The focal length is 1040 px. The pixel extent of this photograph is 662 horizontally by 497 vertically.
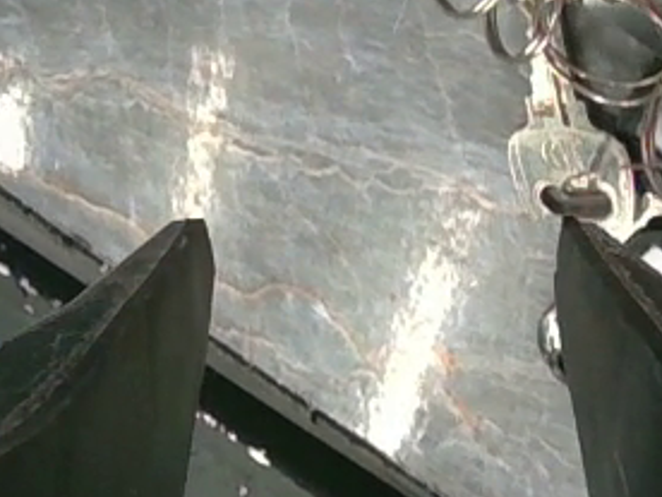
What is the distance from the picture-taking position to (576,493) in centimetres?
22.2

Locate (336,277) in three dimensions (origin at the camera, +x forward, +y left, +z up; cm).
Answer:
(23.2, -0.2, -0.6)

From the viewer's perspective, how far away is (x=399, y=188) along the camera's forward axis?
0.680 feet

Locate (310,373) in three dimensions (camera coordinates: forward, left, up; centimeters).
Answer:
(25.4, 0.4, -2.9)

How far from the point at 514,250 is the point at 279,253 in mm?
61

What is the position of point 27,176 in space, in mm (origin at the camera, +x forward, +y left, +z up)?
(283, 81, 20)

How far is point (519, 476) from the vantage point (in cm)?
23.0

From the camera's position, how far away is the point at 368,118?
0.202 metres

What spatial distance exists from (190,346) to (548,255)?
82 millimetres

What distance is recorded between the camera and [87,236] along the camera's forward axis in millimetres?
280

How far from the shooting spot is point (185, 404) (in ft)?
0.442

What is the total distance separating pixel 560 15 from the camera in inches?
6.54

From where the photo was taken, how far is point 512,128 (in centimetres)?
18.4

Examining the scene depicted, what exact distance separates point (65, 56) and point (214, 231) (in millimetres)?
55

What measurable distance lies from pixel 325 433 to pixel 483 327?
0.067m

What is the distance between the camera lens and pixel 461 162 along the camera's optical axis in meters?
0.195
